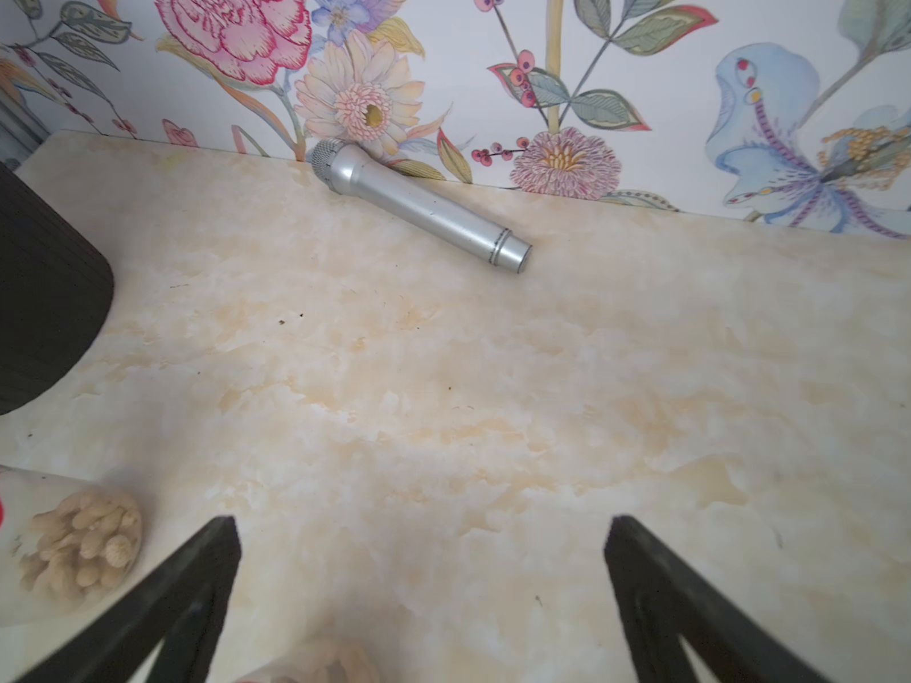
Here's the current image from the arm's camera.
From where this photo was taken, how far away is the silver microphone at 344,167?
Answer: 36.1 cm.
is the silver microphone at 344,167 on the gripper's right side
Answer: No.
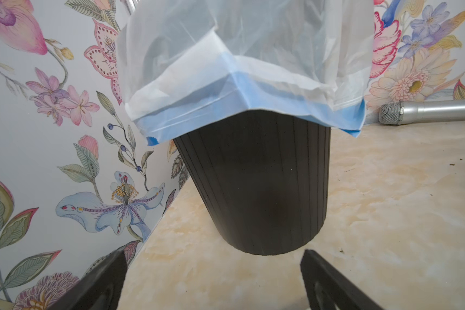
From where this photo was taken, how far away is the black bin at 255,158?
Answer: 16.4 cm.
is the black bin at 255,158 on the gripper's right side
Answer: Yes.
